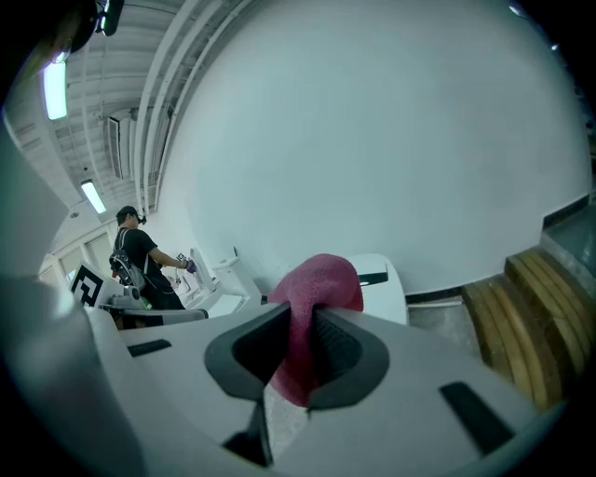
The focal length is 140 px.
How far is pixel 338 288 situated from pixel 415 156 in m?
0.749

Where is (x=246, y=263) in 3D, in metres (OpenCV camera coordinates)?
(-0.569, 0.285, 1.428)

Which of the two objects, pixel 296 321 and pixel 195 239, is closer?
pixel 296 321

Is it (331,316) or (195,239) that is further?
(195,239)

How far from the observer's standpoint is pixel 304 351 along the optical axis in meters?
0.088

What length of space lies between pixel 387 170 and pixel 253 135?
34.06 inches

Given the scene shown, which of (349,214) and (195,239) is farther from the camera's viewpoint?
(195,239)

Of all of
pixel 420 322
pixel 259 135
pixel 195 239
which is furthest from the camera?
pixel 195 239

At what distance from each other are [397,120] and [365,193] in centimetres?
38.9

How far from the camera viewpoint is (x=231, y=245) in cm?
143.1

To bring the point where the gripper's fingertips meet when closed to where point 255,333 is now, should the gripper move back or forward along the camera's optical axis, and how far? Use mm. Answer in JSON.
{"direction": "back", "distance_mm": 44}

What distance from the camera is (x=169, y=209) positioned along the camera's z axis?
6.609 feet

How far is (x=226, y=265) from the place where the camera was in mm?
1004

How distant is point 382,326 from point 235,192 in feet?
4.168

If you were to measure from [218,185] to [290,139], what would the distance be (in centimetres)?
84.3

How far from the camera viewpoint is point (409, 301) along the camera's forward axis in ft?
2.463

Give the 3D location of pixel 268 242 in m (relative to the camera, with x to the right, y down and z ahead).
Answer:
(-0.259, 0.052, 1.150)

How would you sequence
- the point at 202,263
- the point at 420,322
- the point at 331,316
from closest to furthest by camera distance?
the point at 331,316
the point at 420,322
the point at 202,263

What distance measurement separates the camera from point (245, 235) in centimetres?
125.0

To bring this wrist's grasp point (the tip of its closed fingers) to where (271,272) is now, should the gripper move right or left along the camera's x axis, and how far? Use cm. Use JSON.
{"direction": "left", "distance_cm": 26.1}

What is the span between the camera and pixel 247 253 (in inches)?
53.34

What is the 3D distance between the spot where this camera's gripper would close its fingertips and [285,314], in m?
0.018

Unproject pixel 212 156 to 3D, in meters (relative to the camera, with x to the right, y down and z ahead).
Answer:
(-0.803, -0.735, 1.076)

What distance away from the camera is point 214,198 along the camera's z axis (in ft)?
4.172

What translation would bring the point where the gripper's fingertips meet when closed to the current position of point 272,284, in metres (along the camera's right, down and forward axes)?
(-0.269, 0.434, 1.256)

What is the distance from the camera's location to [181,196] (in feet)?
5.350

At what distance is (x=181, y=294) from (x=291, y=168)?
2775 millimetres
